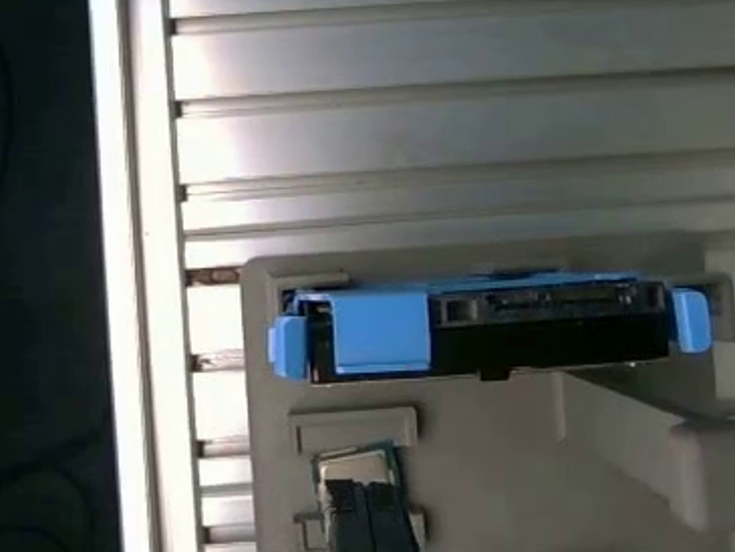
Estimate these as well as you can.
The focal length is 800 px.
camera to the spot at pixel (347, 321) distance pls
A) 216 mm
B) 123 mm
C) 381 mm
A
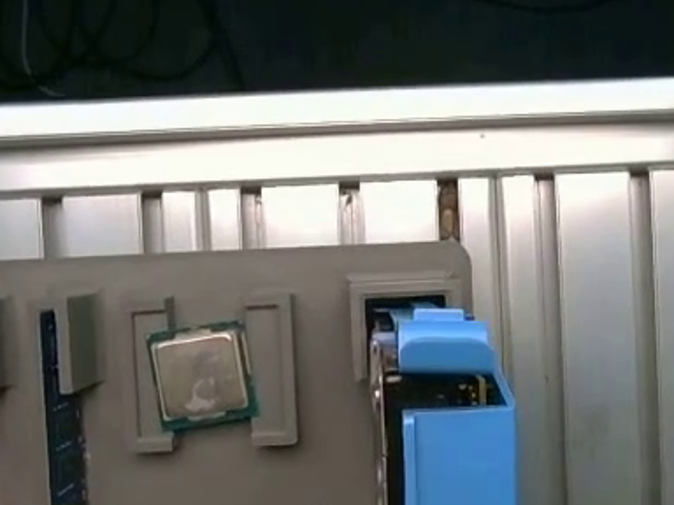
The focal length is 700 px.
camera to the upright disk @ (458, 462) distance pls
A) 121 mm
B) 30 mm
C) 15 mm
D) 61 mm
A
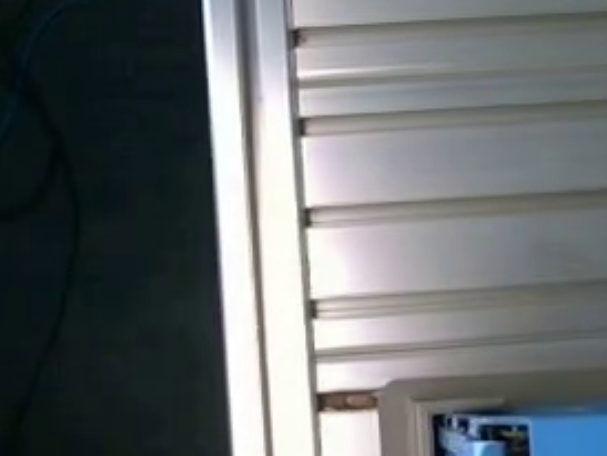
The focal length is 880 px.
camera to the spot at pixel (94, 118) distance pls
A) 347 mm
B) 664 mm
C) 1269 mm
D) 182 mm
C
